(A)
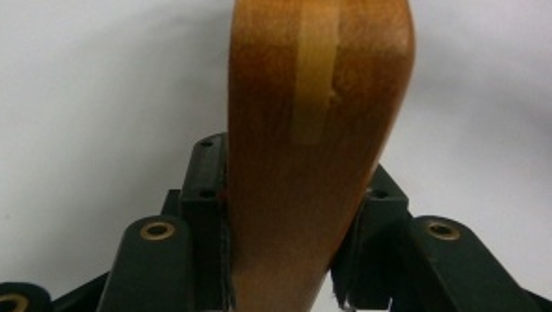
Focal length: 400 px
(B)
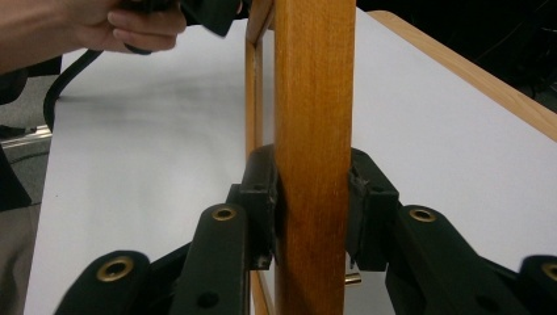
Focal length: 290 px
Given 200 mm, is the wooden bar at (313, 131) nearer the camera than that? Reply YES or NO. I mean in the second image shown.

YES

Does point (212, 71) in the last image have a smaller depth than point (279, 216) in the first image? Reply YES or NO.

NO

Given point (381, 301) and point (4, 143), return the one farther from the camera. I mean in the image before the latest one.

point (4, 143)

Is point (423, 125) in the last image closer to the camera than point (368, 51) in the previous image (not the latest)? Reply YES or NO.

NO

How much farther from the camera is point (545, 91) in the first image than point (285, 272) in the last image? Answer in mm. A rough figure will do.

209

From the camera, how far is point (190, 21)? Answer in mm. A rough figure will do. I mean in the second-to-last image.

240

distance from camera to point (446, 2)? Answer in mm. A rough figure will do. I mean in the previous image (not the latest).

346

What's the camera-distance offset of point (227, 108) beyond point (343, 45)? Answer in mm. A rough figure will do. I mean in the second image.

258

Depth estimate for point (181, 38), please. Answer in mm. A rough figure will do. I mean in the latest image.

450

